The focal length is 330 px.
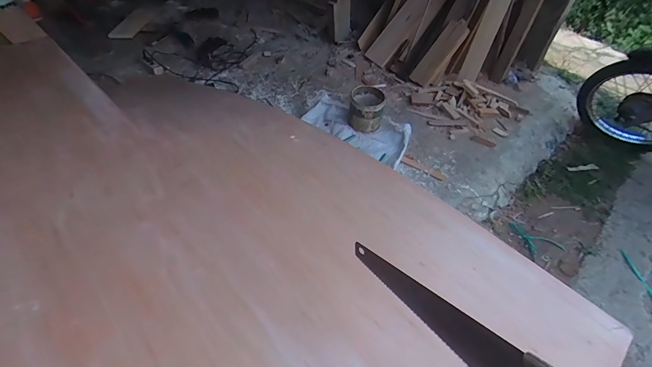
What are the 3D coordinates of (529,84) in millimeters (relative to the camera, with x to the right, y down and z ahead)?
(1244, -604, 2013)

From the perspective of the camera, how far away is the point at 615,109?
1761 millimetres

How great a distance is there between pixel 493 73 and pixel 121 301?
83.70 inches

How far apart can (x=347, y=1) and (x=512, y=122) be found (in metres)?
1.243

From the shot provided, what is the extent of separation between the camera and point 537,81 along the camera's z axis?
2027 mm

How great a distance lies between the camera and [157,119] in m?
1.207

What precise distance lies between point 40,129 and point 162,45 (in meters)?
1.230

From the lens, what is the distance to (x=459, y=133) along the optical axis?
1.696 metres

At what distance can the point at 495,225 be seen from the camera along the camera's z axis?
1466mm

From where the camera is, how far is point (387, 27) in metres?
2.072

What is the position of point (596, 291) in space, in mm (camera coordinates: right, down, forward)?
(1043, 415, 1268)

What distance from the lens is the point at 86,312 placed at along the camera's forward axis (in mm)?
720

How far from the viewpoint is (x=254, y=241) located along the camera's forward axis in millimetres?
847

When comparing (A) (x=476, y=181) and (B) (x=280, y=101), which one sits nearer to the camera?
(A) (x=476, y=181)

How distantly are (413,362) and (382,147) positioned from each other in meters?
1.072

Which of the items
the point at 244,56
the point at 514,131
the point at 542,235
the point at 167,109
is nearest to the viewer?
the point at 167,109

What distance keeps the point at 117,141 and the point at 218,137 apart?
1.056 feet

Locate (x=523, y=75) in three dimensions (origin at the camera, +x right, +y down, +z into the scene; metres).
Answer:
(1.218, -0.670, 2.037)

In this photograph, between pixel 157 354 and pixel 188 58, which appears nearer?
pixel 157 354

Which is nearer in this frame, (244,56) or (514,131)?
(514,131)

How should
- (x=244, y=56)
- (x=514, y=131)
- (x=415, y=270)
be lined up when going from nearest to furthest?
(x=415, y=270)
(x=514, y=131)
(x=244, y=56)

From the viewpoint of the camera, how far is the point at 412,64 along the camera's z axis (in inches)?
78.91

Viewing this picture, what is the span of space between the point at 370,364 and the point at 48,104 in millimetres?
1431
